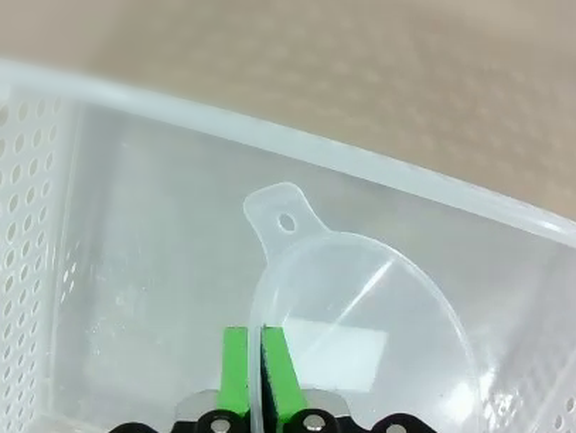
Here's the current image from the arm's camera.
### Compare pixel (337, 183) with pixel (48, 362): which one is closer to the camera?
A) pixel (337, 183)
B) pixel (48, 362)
A) pixel (337, 183)

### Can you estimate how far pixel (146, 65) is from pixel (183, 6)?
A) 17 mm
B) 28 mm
B) 28 mm

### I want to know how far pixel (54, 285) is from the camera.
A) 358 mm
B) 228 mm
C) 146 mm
B) 228 mm

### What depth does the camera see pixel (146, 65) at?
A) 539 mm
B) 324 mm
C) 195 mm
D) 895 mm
C) 195 mm

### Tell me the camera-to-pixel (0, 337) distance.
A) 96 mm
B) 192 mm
B) 192 mm

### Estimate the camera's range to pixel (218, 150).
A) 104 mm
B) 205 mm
B) 205 mm

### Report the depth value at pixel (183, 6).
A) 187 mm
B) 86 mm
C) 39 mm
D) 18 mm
A) 187 mm

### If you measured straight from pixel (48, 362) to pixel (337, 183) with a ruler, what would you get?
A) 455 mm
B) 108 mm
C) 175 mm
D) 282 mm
C) 175 mm

